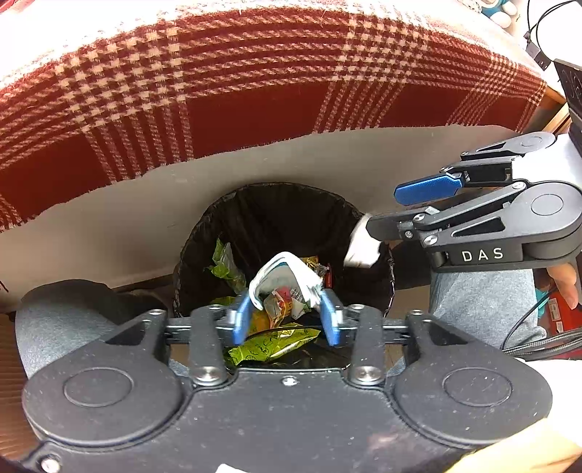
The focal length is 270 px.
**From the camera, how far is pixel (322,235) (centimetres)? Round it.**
46 centimetres

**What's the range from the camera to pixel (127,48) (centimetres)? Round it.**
12 centimetres

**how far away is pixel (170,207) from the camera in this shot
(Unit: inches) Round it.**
15 inches

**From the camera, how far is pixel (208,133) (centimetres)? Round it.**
22 centimetres

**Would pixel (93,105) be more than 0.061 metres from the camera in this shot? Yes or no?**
Yes

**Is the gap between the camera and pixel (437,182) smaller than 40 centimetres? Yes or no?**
Yes

